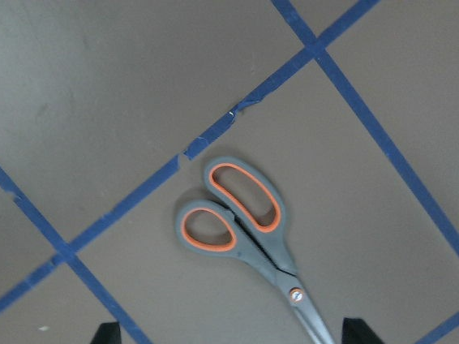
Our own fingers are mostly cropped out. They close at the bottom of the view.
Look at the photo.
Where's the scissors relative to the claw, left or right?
right

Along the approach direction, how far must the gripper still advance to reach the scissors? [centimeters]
12.6

